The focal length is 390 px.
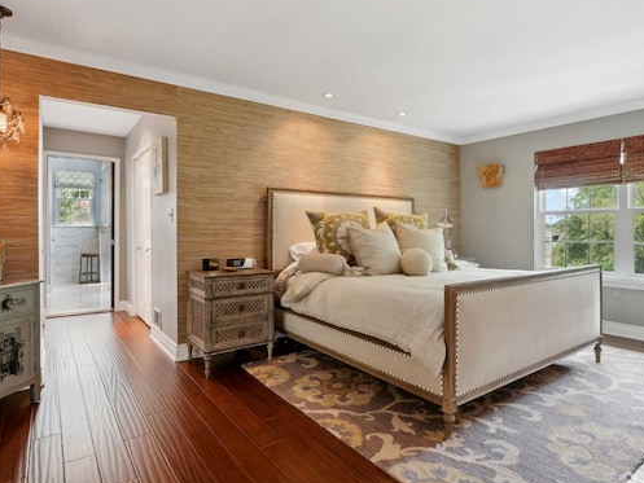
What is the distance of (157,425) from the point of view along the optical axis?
91.0 inches

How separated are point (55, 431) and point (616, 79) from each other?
493cm

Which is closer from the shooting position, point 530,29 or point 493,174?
point 530,29

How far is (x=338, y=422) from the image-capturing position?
2278 mm

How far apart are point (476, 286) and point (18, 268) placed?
3123mm

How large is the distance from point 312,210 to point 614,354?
3148 mm

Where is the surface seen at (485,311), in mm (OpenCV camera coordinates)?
(951, 404, 2209)

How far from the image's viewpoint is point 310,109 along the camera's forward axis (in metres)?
4.16

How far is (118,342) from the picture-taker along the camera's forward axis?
398 centimetres

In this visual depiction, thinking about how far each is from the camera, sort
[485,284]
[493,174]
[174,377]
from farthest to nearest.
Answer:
[493,174] → [174,377] → [485,284]

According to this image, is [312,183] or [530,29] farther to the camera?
[312,183]

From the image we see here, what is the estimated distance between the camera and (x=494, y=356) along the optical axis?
2.29 metres

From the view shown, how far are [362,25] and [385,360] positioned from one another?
2.17m

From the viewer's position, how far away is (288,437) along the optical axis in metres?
2.15

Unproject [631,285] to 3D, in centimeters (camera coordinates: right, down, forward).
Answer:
(329, 46, 396)

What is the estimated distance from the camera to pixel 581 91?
361 cm

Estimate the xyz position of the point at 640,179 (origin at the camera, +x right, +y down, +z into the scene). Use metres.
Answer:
(3.33, -0.65, 3.87)

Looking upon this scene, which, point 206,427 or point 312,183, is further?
point 312,183

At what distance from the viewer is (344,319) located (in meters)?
2.75

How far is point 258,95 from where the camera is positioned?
12.5 ft

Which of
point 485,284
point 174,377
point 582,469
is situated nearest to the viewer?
point 582,469

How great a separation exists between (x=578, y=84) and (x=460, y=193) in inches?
93.0

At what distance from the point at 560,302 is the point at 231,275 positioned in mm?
2525
